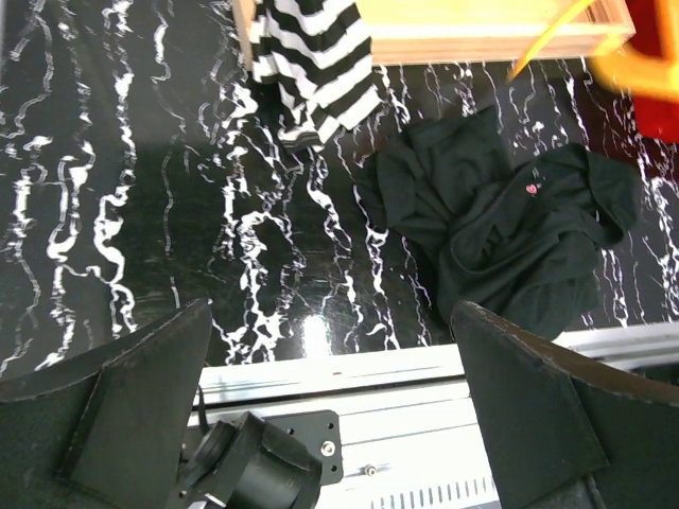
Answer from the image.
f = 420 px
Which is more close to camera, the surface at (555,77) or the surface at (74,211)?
The surface at (74,211) sits closer.
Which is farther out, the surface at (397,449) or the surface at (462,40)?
It's the surface at (462,40).
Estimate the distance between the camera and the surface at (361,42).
18.3 inches.
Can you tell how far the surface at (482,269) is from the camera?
It's about 17.4 inches away.
